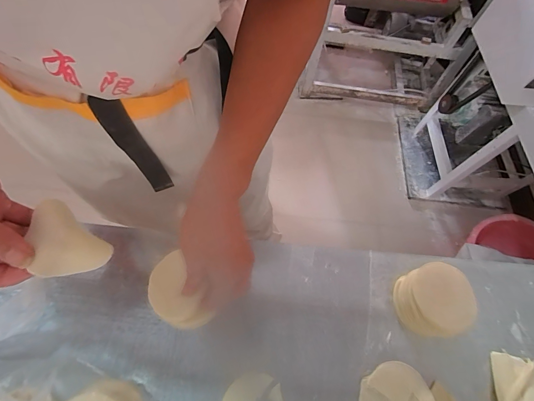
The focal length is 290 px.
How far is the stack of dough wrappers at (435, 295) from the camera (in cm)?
40.0
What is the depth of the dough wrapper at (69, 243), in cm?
27.7
